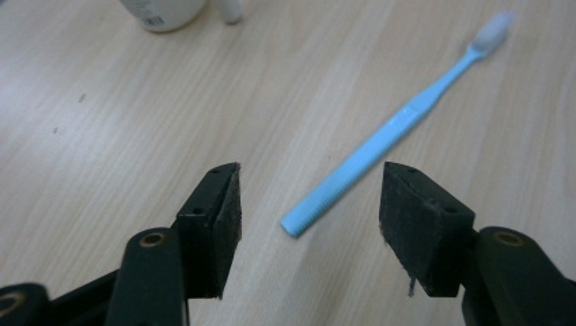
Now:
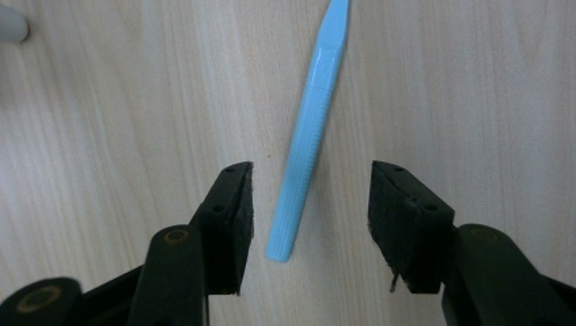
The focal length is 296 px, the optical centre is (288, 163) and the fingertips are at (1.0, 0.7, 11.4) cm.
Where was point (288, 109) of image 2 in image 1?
[362, 135]
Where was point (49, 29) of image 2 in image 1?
[248, 25]
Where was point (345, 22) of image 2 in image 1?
[434, 100]
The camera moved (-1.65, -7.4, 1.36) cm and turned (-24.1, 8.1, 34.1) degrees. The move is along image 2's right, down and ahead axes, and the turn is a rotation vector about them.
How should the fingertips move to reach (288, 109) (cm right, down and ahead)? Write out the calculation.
Same point in image 1: (362, 135)
Lens distortion: small
Corrected for the turn = (362, 135) rotated by (24.1, -8.1, -34.1) degrees = (257, -27)
Parallax in y = -27 − 109 = -136 px
Pixels from centre = -27 − 163 = -190 px
Depth = (focal length × move down − pixels from centre × move ahead) / parallax = (296 × (-7.4) − (-190) × 1.36) / (-136) = (-2190.4 − (-258.4)) / (-136) = -1932 / (-136) = 14.2 cm
Right of the camera = (x − centre x) × depth / focal length = (288 − 288) × 14.2 / 296 = 0.0 cm
Down from the camera = (y − centre y) × depth / focal length = (109 − 163) × 14.2 / 296 = -2.6 cm
From the fingertips = (right, down, depth) − fingertips = (0.0, -2.6, 14.2) − (1.0, 0.7, 11.4) = (-1.0, -3.3, 2.8) cm
Is that point where the fingertips would close? no
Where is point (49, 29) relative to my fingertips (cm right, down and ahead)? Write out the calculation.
Same point in image 1: (248, 25)
Lens distortion: small
Corrected for the turn = (248, 25) rotated by (24.1, -8.1, -34.1) degrees = (37, -94)
Parallax in y = -94 − 29 = -123 px
Pixels from centre = -94 − 163 = -257 px
Depth = (focal length × move down − pixels from centre × move ahead) / parallax = (296 × (-7.4) − (-257) × 1.36) / (-123) = (-2190.4 − (-349.52)) / (-123) = -1840.88 / (-123) = 15.0 cm
Right of the camera = (x − centre x) × depth / focal length = (49 − 288) × 15.0 / 296 = -12.1 cm
Down from the camera = (y − centre y) × depth / focal length = (29 − 163) × 15.0 / 296 = -6.8 cm
From the fingertips = (right, down, depth) − fingertips = (-12.1, -6.8, 15.0) − (1.0, 0.7, 11.4) = (-13.1, -7.5, 3.6) cm
Is that point where the fingertips would close? no
